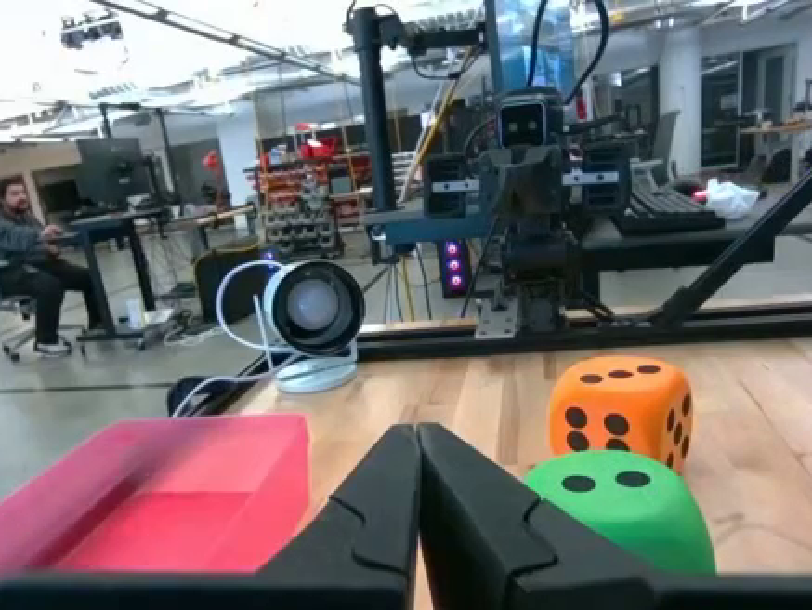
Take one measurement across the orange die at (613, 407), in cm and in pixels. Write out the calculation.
Physical span ≈ 9.7 cm
Opposite edges: (553, 399), (691, 418)
Span in the image = √((691 - 553)² + (418 - 399)²) = 139 px
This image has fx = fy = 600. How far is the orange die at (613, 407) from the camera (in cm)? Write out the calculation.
Depth = focal length × physical span / span in the image = 600 × 9.7 / 139 = 41.9 cm
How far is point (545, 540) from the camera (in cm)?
6.5
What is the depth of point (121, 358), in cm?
420.2
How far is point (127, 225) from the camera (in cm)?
436.5
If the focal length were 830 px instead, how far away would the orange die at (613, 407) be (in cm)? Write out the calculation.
Depth = focal length × physical span / span in the image = 830 × 9.7 / 139 = 57.9 cm
